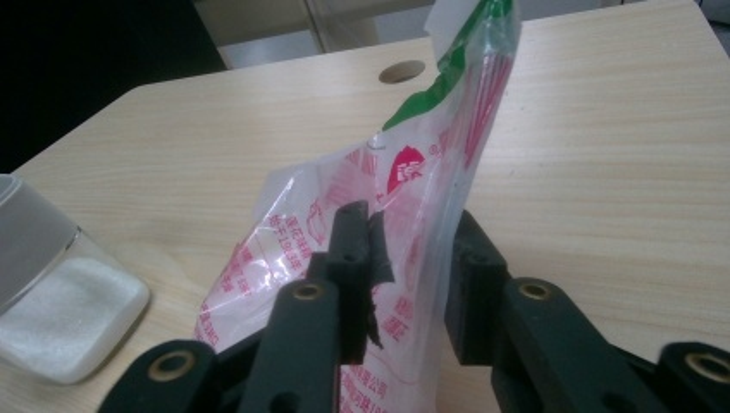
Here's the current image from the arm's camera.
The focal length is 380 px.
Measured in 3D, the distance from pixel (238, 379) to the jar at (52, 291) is 199 millimeters.
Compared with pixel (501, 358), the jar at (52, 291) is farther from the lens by 127 millimeters.
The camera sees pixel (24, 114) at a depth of 896 millimeters.
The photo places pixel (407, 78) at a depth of 385 millimeters.
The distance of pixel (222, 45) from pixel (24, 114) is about 1295 millimeters.
